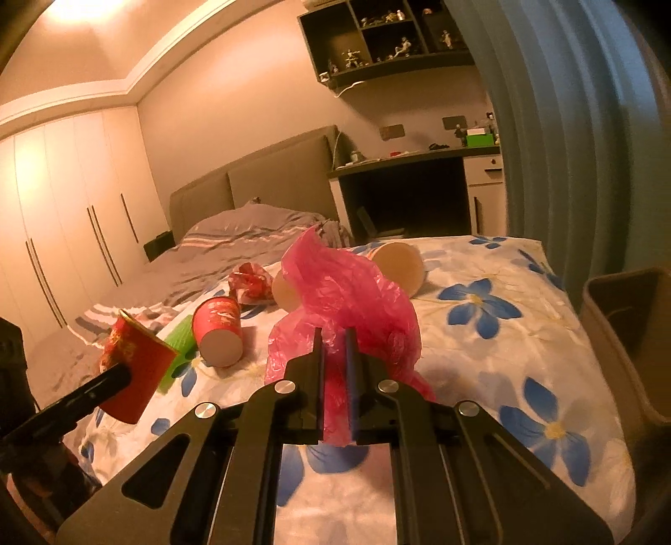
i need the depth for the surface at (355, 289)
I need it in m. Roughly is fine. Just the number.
0.13
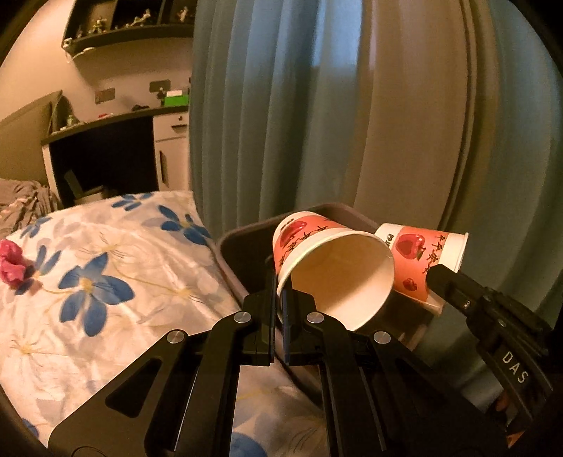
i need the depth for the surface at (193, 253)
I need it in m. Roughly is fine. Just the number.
0.26
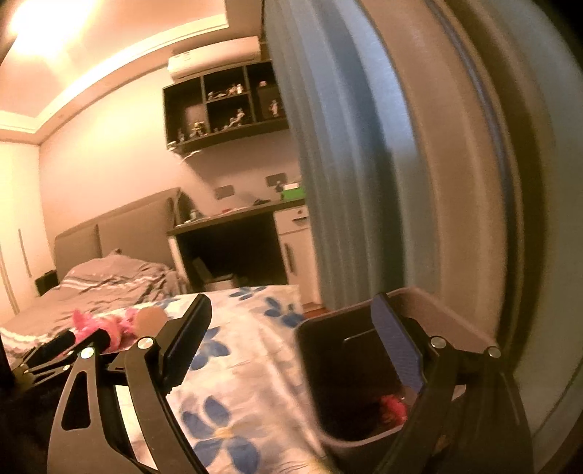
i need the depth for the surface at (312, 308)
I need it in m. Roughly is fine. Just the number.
1.48
